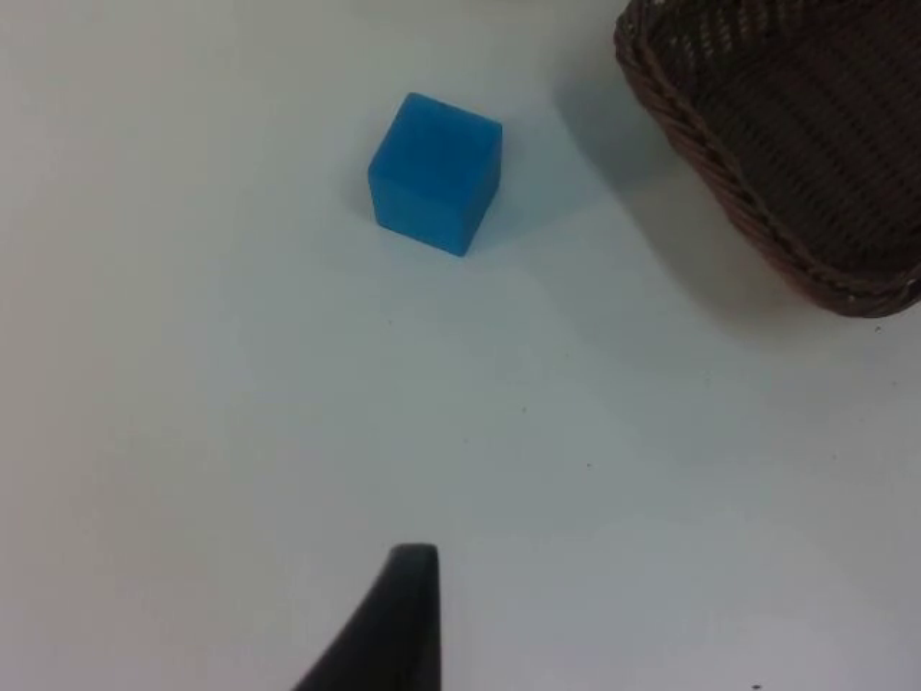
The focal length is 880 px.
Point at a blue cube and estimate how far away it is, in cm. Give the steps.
Pixel: (435, 173)
Opposite edges: (410, 236), (459, 109)
Size in pixels = √((459 - 410)² + (236 - 109)²) = 136 px
Physical size ≈ 6.6 cm
Distance = focal length · physical size / size in pixels = 880 · 6.6 / 136 = 42.7 cm
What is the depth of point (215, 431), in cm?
41.4
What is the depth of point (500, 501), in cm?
40.2
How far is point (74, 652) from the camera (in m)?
0.378
